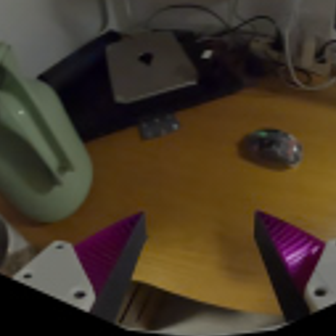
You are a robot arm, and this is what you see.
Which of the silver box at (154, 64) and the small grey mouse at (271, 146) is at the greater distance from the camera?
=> My answer is the silver box.
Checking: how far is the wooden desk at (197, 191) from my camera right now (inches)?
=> Its depth is about 14.1 inches.
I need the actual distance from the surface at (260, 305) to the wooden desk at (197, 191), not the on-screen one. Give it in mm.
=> 199 millimeters
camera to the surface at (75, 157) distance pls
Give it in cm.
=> It's roughly 30.5 centimeters from the lens.
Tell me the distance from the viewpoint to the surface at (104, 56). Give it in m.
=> I'd estimate 0.536 meters.
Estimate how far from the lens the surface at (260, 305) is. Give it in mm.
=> Approximately 243 millimeters.
